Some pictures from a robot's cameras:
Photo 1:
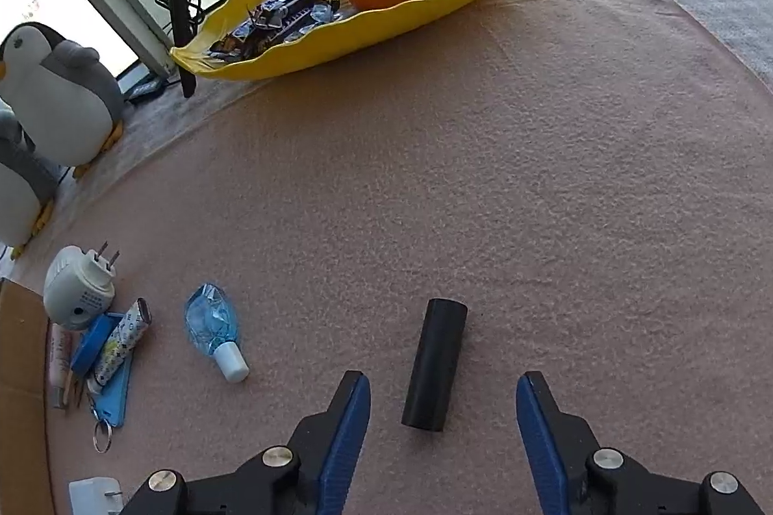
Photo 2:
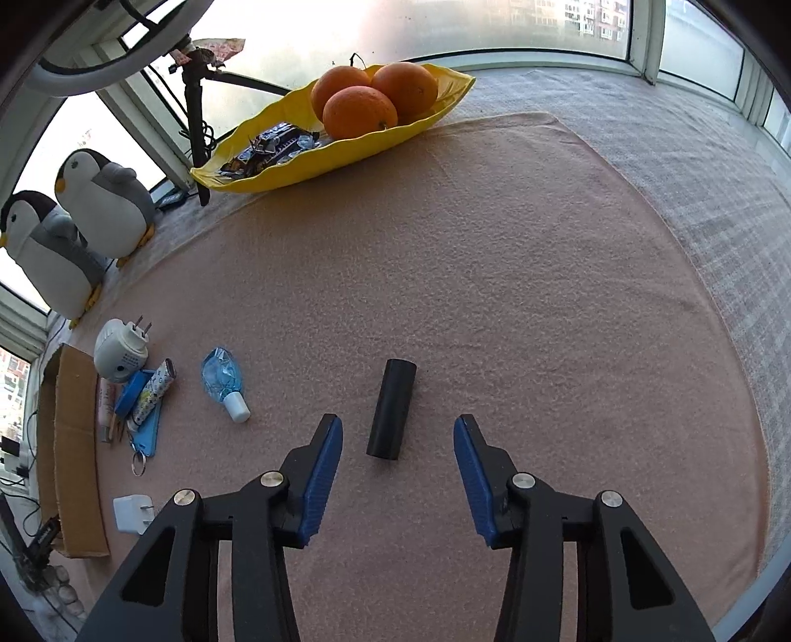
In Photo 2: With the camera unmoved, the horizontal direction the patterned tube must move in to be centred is right.
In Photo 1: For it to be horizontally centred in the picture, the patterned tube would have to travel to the right.
